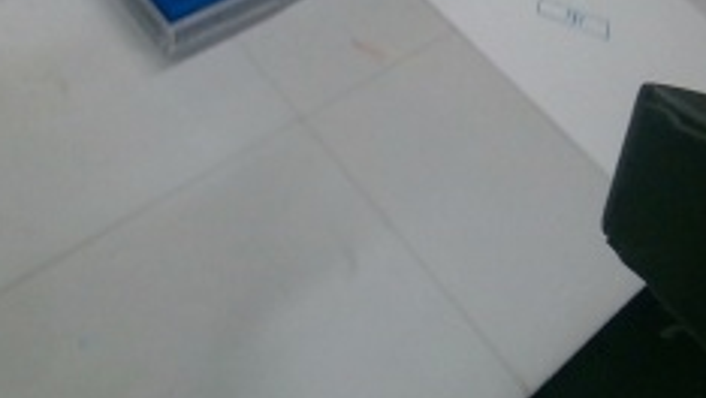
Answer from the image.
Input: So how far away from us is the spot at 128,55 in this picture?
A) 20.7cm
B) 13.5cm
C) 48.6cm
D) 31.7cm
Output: A
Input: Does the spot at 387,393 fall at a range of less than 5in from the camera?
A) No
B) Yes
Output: A
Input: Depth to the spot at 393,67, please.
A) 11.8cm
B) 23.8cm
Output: B
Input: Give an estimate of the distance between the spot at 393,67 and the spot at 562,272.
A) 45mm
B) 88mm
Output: B
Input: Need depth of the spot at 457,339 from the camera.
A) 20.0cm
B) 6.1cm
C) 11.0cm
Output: A
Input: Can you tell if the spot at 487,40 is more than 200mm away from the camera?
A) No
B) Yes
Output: B
